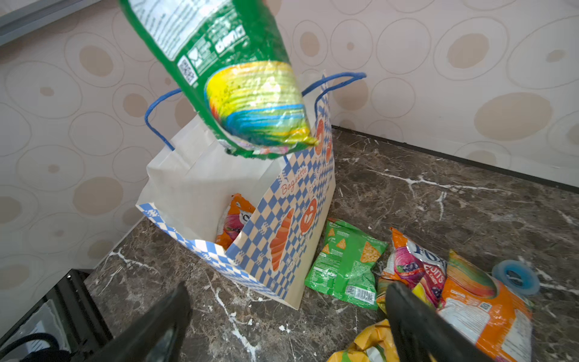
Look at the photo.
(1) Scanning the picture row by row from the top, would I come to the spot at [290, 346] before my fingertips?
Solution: No.
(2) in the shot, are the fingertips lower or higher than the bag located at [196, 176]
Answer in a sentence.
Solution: In the shot, the fingertips appear lower than the bag located at [196, 176].
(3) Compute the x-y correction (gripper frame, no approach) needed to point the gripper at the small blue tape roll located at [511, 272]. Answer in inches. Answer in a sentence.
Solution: The sideways and vertical offset from the gripper's axis to the small blue tape roll located at [511, 272] is 14.5 in to the right and 7.5 in down.
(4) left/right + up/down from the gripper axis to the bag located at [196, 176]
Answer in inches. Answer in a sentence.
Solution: To center the bag located at [196, 176] on the tool axis, the gripper moves 6.0 in to the left and 2.5 in down.
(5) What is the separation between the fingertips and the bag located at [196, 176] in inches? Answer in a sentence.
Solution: Right now, the bag located at [196, 176] is 11.7 in from the gripper tips.
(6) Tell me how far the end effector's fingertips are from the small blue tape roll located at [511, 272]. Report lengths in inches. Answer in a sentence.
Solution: From the fingertips, the distance to the small blue tape roll located at [511, 272] comes to 17.5 in.
